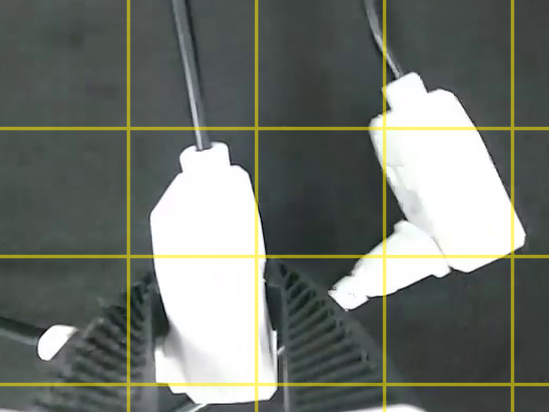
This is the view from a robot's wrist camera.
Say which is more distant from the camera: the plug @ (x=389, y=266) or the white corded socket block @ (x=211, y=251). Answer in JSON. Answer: {"estimate": "plug"}
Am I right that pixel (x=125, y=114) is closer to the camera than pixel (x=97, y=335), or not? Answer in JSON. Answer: {"estimate": false}
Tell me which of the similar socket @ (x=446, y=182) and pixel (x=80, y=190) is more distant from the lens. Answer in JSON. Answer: {"estimate": "pixel (x=80, y=190)"}
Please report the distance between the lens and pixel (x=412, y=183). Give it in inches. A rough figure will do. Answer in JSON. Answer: {"estimate_in": 5}
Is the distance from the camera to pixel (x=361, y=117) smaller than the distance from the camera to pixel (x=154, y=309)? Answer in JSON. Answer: {"estimate": false}
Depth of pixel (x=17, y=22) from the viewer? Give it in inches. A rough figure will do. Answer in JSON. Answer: {"estimate_in": 5}
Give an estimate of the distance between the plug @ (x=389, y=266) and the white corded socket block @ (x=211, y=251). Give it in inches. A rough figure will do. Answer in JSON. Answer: {"estimate_in": 2}
